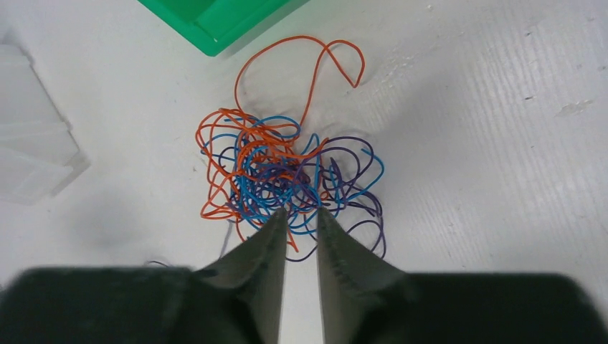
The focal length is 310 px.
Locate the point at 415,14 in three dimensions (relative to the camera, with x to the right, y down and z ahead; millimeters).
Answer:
(74, -107, 204)

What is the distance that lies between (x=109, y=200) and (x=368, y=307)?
1.421 feet

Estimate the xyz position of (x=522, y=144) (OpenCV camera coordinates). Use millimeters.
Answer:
(142, -20, 200)

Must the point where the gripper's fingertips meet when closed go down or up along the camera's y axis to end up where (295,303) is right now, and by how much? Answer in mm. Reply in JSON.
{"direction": "down", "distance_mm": 113}

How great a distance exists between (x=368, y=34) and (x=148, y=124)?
24.2cm

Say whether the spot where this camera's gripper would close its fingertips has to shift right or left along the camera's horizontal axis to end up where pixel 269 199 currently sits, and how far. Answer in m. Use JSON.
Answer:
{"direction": "left", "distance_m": 0.026}

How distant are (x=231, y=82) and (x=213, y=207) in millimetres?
129

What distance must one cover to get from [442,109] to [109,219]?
411 mm

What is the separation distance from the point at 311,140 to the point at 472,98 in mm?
120

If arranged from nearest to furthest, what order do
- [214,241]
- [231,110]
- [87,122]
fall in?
[231,110], [214,241], [87,122]

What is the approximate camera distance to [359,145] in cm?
24.3

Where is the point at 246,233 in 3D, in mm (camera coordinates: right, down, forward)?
(-59, 59, 314)

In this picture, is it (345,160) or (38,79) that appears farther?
(38,79)

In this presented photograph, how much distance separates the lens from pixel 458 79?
20.4cm

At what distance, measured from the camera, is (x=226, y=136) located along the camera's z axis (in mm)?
286

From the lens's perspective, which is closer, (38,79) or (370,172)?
(370,172)

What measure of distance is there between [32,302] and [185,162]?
307 mm

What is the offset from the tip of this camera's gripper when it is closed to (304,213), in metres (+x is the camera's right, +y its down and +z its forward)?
(0.001, 0.014, 0.104)

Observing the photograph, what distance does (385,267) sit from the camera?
7.7cm

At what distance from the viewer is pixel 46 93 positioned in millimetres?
383

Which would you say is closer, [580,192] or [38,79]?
[580,192]

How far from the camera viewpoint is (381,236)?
256mm

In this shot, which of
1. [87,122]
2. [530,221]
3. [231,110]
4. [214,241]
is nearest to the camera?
[530,221]

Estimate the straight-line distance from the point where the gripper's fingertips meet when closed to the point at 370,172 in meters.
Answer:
0.11

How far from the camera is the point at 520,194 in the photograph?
0.680 feet

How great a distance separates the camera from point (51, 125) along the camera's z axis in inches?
14.32

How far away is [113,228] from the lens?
403 mm
